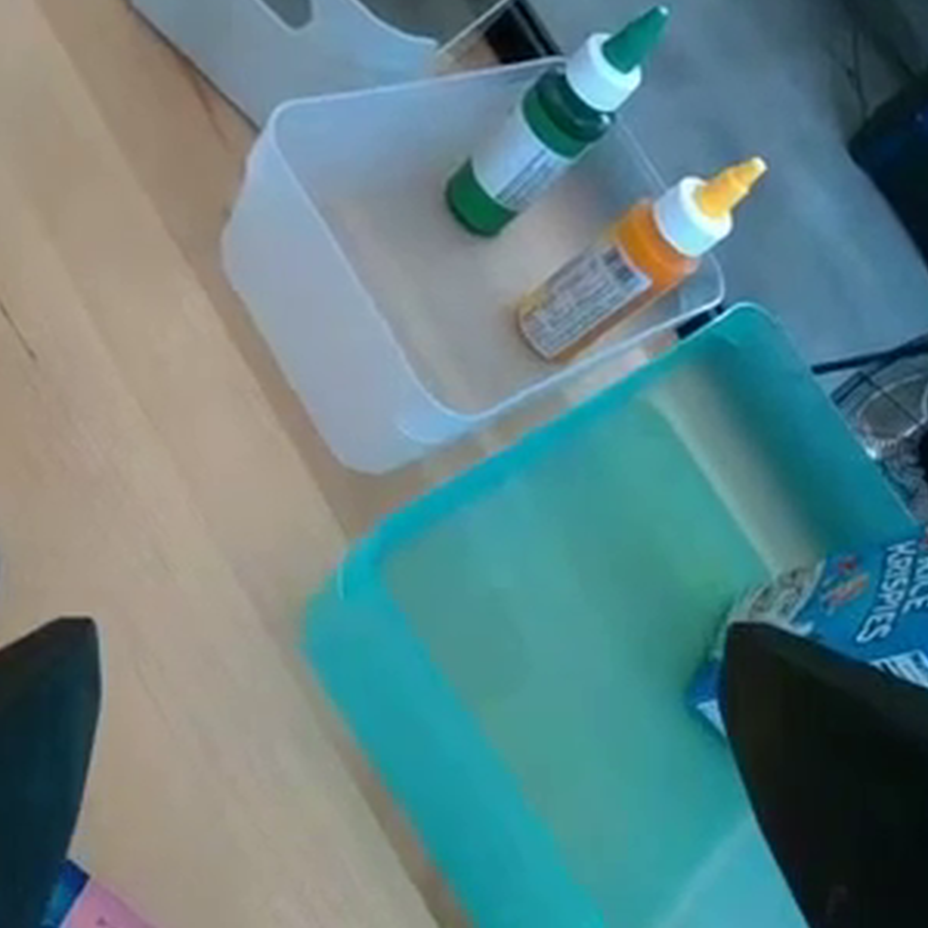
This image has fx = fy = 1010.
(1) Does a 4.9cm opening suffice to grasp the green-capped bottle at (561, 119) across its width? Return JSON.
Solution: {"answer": true}
